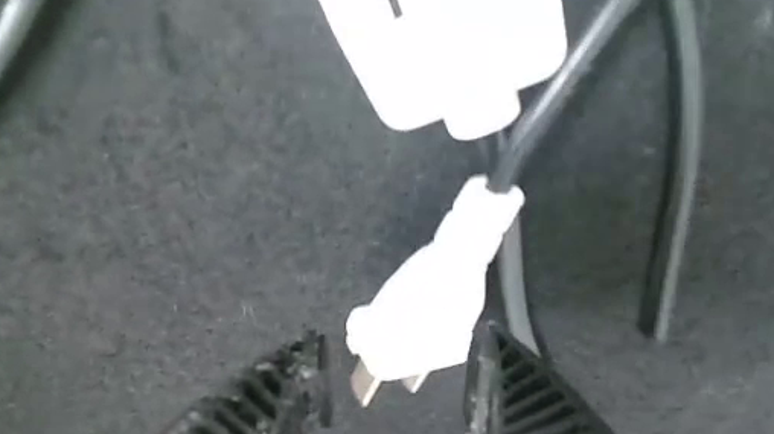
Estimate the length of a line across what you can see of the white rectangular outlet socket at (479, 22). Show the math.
Physical size ≈ 3.3 cm
Endpoints: (329, 22), (562, 22)
Size in the image = 562 - 329 = 233 px
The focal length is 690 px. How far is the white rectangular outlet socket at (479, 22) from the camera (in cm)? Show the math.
Depth = focal length × physical size / size in the image = 690 × 3.3 / 233 = 9.8 cm
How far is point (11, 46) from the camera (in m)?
0.115
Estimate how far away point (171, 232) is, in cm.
13.4
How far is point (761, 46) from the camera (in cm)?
11.1
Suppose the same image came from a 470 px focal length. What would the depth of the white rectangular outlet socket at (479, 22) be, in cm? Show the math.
Depth = focal length × physical size / size in the image = 470 × 3.3 / 233 = 6.7 cm
